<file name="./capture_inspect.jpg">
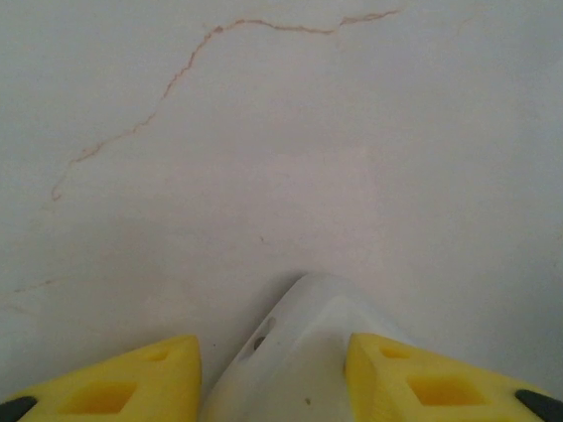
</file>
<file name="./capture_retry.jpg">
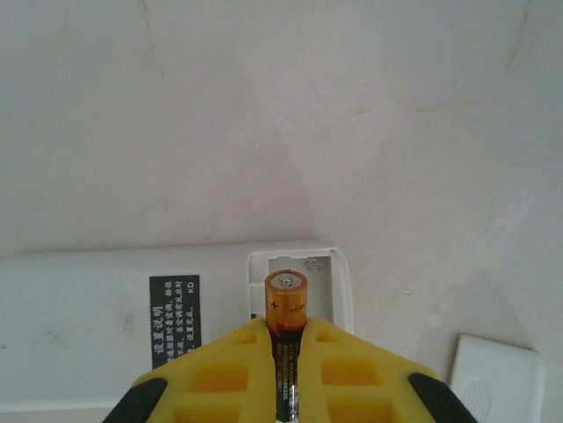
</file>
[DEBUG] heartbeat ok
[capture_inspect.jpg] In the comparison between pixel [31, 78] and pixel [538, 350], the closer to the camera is pixel [31, 78].
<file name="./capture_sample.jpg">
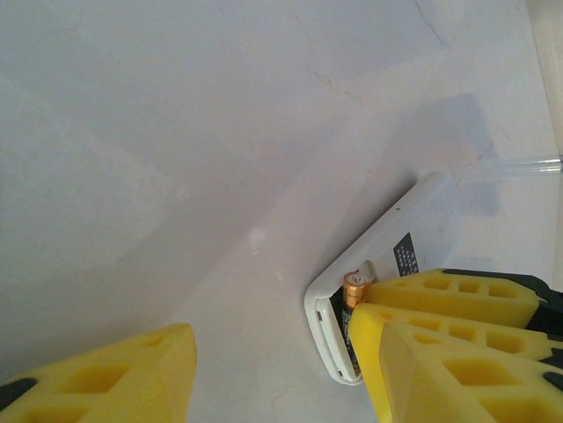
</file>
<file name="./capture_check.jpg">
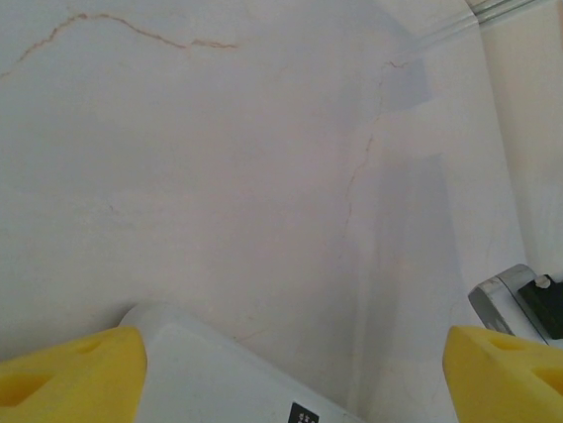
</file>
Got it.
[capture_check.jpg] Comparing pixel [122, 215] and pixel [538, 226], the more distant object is pixel [538, 226].
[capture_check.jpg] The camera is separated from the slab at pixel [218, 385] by 11.5 cm.
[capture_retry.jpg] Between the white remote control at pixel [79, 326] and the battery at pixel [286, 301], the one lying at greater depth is the white remote control.
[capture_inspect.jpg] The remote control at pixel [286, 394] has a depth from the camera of 9.0 cm.
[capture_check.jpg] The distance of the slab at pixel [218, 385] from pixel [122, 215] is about 5.8 cm.
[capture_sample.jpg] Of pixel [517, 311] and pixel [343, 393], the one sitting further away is pixel [343, 393].
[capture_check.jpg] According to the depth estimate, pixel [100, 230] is 11.2 cm from the camera.
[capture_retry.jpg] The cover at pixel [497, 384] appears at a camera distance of 13.1 cm.
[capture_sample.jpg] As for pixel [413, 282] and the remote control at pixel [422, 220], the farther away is the remote control at pixel [422, 220].
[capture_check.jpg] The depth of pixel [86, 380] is 7.1 cm.
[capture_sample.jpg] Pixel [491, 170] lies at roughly 35.4 cm from the camera.
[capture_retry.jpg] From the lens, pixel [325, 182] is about 13.8 cm away.
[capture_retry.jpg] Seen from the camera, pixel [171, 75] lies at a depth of 14.0 cm.
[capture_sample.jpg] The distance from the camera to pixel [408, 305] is 14.2 cm.
